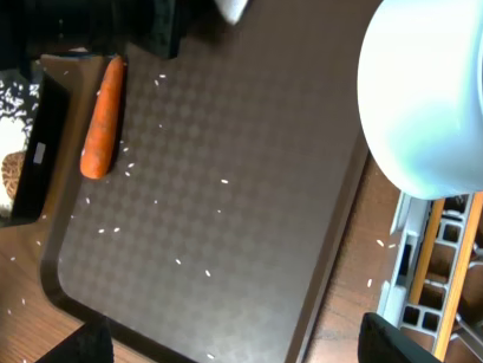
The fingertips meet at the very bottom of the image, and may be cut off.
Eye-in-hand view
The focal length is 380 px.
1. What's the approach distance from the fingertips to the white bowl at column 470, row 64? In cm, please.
9.4
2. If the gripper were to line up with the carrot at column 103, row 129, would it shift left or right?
left
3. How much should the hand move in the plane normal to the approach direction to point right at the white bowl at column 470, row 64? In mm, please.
right by 94, then up by 59
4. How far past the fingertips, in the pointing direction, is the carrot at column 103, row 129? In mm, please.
321
